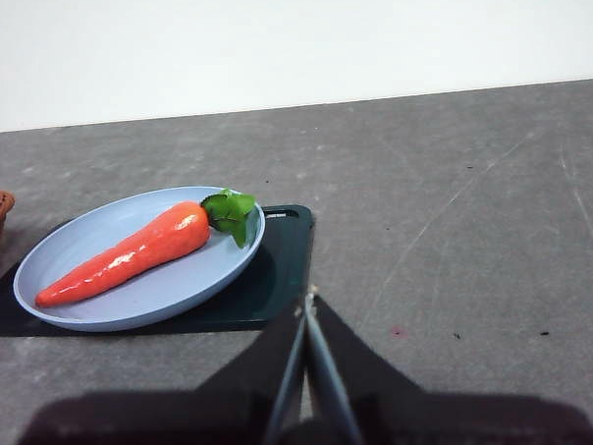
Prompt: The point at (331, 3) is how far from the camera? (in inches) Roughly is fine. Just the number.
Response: 27

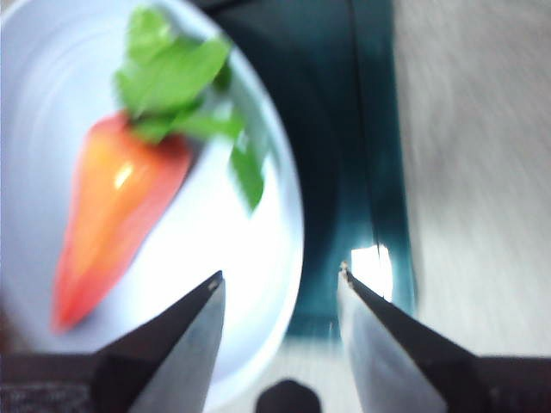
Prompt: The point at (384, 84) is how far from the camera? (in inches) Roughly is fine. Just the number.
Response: 6

